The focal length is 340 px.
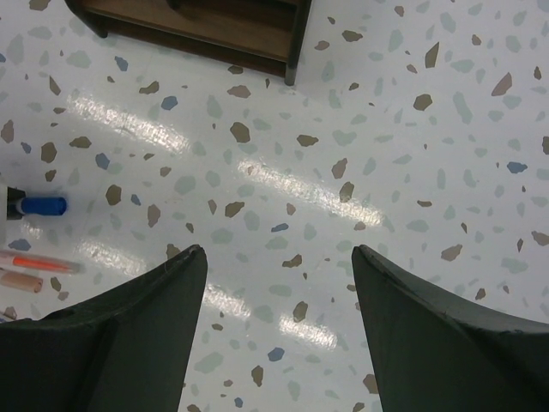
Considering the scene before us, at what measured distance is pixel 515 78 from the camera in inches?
12.61

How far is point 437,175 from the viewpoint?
31.8cm

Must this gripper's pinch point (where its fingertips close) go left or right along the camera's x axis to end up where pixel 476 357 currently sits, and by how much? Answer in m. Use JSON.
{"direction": "right", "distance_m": 0.034}

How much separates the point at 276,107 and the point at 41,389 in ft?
0.952

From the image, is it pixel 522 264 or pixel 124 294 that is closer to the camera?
pixel 124 294

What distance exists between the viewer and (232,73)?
0.312 meters

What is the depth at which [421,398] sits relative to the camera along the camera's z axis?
0.078m

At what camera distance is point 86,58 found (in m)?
0.307

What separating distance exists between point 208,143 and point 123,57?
4.43 inches

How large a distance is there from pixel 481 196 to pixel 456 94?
0.329 ft

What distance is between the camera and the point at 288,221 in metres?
0.314

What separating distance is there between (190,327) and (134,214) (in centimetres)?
21.6

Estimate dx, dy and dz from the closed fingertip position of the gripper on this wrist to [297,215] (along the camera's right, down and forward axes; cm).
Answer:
(1.6, -1.4, 16.5)

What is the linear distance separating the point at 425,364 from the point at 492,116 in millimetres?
323

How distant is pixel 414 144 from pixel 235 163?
0.169 metres

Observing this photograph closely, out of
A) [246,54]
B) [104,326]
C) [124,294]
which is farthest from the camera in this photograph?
[246,54]

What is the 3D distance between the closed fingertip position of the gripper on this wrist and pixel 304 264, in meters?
0.170

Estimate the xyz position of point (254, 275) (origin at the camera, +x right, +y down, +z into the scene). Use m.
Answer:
(-0.025, 0.059, 0.313)

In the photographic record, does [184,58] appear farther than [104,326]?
Yes

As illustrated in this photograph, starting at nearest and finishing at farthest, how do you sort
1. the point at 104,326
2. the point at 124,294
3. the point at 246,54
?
1. the point at 104,326
2. the point at 124,294
3. the point at 246,54

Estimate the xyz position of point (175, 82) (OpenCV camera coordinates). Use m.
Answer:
(-0.098, -0.118, 0.310)

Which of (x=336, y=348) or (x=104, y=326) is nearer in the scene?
(x=104, y=326)

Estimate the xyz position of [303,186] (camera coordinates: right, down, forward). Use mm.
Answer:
(20, -23, 314)

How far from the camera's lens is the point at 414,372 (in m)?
0.081

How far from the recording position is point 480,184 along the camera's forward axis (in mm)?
320

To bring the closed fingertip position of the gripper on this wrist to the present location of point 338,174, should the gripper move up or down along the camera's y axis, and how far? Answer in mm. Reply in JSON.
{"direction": "up", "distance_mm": 52}

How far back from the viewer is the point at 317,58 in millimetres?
314
